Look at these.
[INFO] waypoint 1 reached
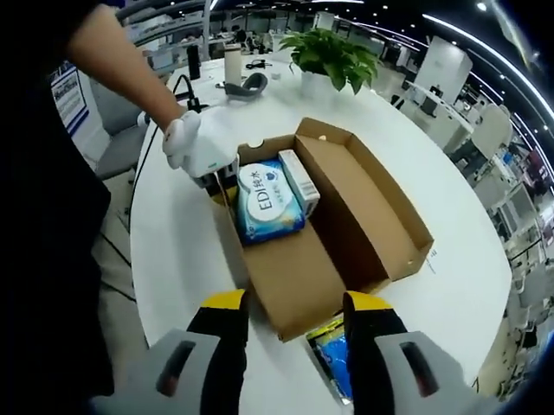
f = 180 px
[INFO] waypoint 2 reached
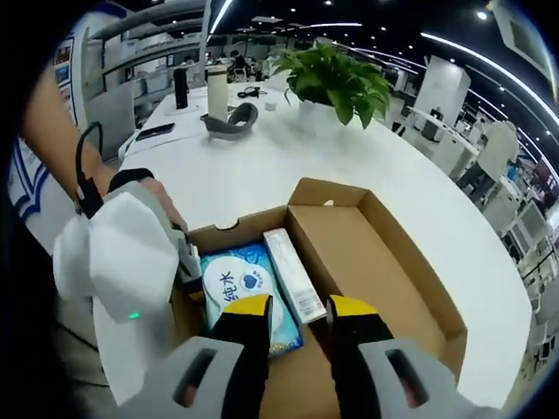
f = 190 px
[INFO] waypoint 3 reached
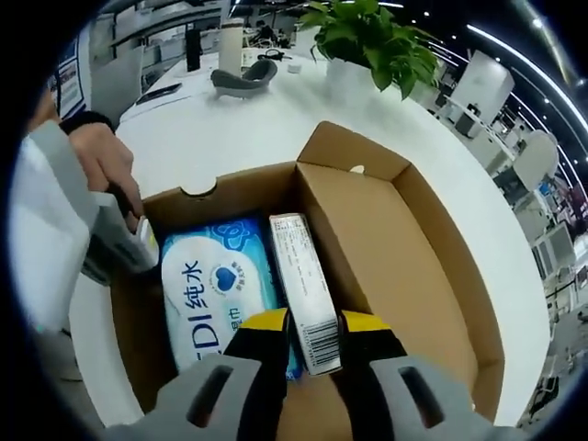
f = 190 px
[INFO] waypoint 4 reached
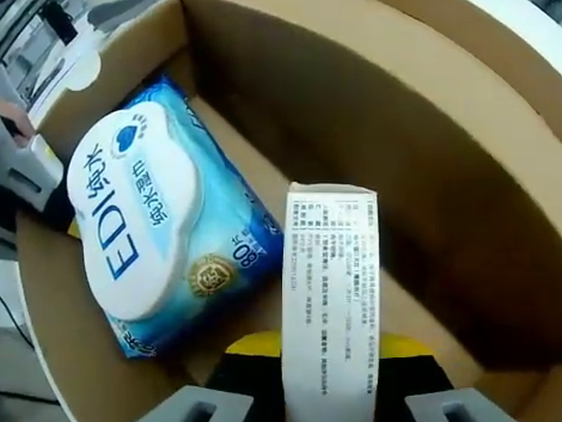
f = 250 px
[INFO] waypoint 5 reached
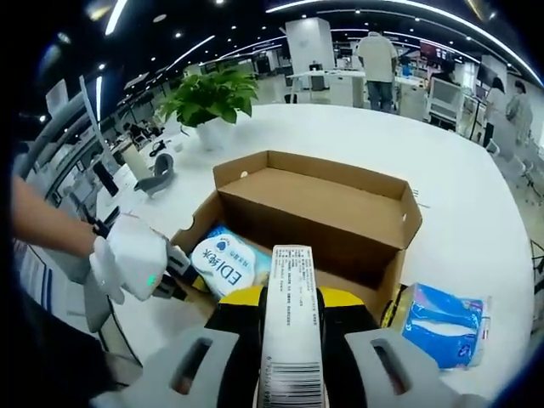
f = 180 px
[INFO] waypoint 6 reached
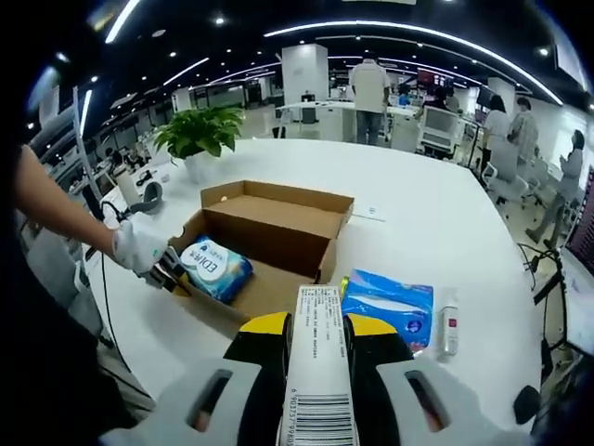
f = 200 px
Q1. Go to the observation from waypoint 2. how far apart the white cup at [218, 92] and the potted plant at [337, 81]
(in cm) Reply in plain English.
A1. Around 35.3cm, point to point.

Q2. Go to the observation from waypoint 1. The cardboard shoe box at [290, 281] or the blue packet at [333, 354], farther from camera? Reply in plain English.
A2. That's the cardboard shoe box.

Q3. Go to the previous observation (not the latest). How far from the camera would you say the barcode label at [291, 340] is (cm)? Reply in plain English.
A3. It's about 6.7cm away.

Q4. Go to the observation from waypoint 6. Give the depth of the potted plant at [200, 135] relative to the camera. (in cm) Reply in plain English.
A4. 57.2cm or so.

